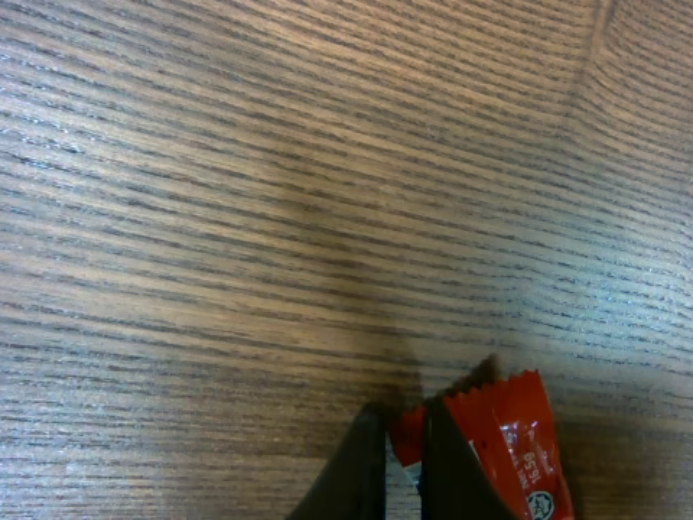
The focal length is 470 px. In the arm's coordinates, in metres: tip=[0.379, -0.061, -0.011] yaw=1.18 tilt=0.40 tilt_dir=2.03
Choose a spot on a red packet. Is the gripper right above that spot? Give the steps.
Red packet: at (501, 413)
Where the gripper would land: (397, 418)
Error right in the image: about 0.021 m
Error up in the image: about 0.001 m
Image right, in the arm's axes = (cos(yaw), sin(yaw)) = (cos(1.18), sin(1.18)) = (0.381, 0.925)
Image up, in the arm's axes = (-sin(yaw), cos(yaw)) = (-0.925, 0.381)
Move = error right * image right + error up * image up = 0.021 * (0.381, 0.925) + 0.001 * (-0.925, 0.381) = (0.007, 0.020) m
Goal = tip + move = (0.379, -0.061) + (0.007, 0.020) = (0.386, -0.041) m
Distance to move = sqrt(0.007^2 + 0.020^2) = 0.021 m
Lined up (within 0.02 m)? 0.021 >= 0.02, so no
